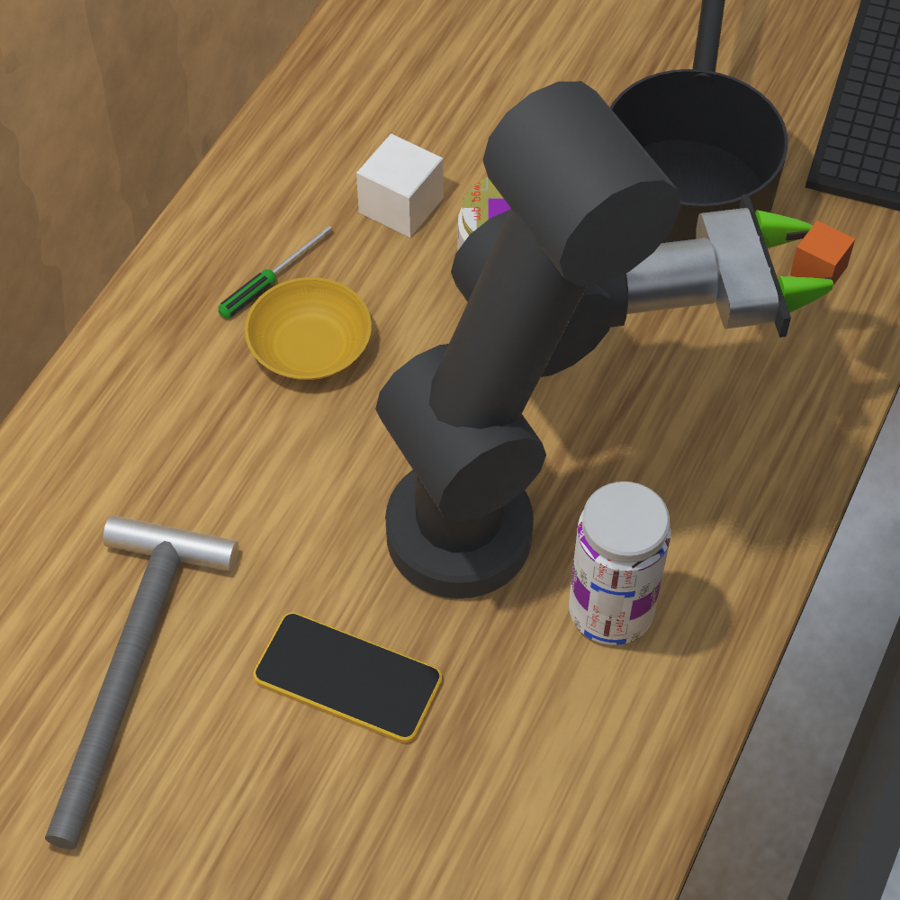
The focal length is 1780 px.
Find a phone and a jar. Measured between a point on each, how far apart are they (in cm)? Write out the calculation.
Phone: pixel (348, 677), depth ≈ 142.8 cm
Jar: pixel (618, 562), depth ≈ 134.2 cm
Gap in the image plane ≈ 23.1 cm
Depth gap = 142.8 − 134.2 = 8.6 cm
Total distance = √(gap in the image plane² + depth gap²) = √(23.1² + 8.6²) = 24.6 cm
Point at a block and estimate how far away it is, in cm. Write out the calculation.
Pixel: (823, 253)
Edges: (798, 246), (848, 260)
Size in the image = √((848 − 798)² + (260 − 246)²) = 52 px
Actual size ≈ 4.3 cm
Distance from the camera = focal length × actual size / size in the image = 1780 × 4.3 / 52 = 147.2 cm
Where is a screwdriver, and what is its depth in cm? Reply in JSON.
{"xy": [262, 282], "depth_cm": 164.1}
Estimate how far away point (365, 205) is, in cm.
168.9
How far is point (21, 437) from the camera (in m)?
1.564
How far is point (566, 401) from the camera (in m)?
1.585
